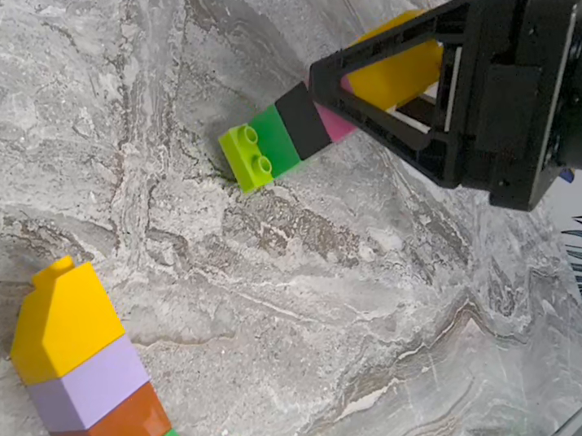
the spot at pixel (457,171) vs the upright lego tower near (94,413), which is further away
spot at pixel (457,171)
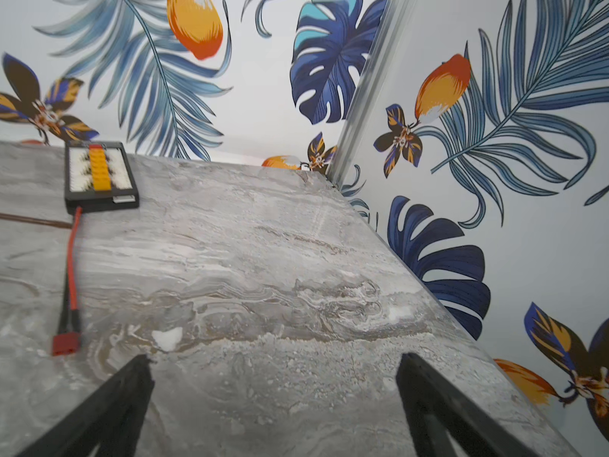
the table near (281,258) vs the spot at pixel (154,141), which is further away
spot at pixel (154,141)
